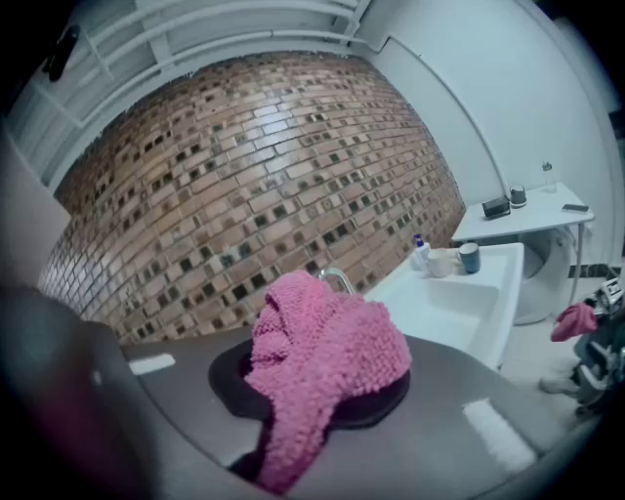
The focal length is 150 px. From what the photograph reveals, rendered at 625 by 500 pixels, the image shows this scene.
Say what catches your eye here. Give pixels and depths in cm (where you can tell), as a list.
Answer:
- cloth (323, 359)
- faucet (345, 280): 51.1 cm

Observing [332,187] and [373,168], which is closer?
[332,187]

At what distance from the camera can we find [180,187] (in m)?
0.431

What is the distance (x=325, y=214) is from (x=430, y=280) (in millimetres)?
510

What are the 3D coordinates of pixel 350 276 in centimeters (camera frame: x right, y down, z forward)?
(15.4, 12.8, 60.0)

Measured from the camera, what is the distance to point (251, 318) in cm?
48.7

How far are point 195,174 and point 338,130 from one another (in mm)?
683

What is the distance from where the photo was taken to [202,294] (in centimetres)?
44.5

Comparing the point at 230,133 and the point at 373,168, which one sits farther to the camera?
the point at 373,168

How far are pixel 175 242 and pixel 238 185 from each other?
0.321m

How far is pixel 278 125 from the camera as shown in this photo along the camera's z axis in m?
0.549

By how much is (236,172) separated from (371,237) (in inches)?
24.61

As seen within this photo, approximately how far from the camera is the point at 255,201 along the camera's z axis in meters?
0.512

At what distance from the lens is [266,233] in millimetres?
519

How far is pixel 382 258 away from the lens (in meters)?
0.651

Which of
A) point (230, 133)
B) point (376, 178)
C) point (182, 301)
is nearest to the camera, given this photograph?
point (182, 301)

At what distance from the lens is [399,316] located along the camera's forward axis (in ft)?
1.447

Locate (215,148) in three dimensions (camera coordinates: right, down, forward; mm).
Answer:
(-399, -397, 471)
